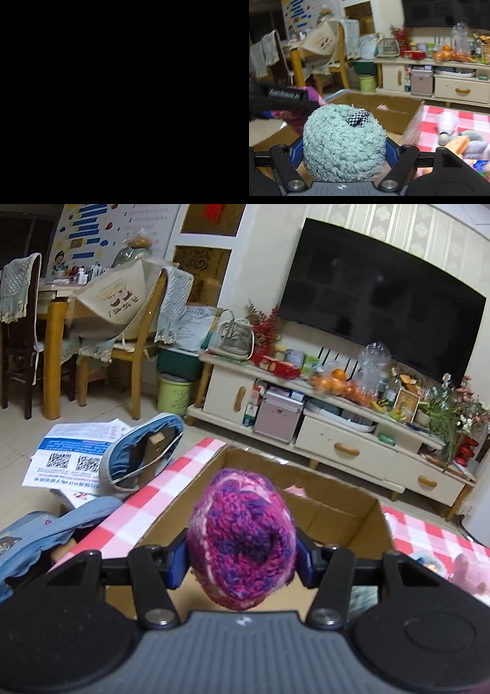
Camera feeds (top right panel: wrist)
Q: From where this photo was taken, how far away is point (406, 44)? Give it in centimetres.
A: 148.8 cm.
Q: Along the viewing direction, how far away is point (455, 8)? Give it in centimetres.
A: 111.7 cm.
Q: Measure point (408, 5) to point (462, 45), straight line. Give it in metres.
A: 0.638 m.
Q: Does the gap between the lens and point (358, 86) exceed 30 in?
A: Yep.
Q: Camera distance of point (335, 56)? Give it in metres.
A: 1.601 m.
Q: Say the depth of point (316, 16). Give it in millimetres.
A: 2106 mm.
